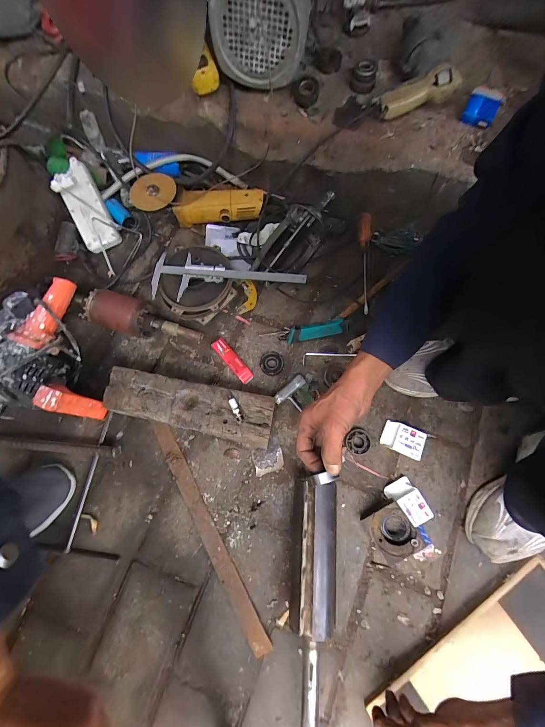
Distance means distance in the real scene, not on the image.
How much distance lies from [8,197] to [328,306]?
2.281 feet

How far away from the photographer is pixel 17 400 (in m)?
0.533

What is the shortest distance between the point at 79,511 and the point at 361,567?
50.4 centimetres

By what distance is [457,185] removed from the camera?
585 mm

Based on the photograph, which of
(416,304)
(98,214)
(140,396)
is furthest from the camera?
(98,214)

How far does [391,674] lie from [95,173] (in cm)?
122.3

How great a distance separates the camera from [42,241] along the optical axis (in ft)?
2.209

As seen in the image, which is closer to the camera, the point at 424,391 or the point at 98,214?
the point at 424,391

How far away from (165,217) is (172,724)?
0.934m

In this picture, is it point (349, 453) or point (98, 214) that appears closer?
point (349, 453)

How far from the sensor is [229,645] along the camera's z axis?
18.99 inches

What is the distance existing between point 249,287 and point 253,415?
29.3 cm

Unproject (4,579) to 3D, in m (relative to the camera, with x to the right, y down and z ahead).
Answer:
(-0.178, 0.144, 0.198)

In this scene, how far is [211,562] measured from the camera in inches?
19.87

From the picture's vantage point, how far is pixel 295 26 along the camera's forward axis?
567 mm

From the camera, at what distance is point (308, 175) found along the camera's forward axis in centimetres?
66.7

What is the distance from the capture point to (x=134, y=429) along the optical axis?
1.904 feet

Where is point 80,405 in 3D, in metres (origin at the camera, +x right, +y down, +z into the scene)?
(-0.336, 0.074, 0.521)

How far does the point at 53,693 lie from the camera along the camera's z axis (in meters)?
0.177

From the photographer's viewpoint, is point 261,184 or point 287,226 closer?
point 287,226

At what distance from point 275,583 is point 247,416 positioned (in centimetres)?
28.5

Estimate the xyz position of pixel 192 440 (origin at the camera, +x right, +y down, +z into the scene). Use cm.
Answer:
(-15.4, 14.8, 57.2)

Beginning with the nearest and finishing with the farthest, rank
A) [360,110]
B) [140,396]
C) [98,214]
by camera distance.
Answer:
[140,396]
[360,110]
[98,214]
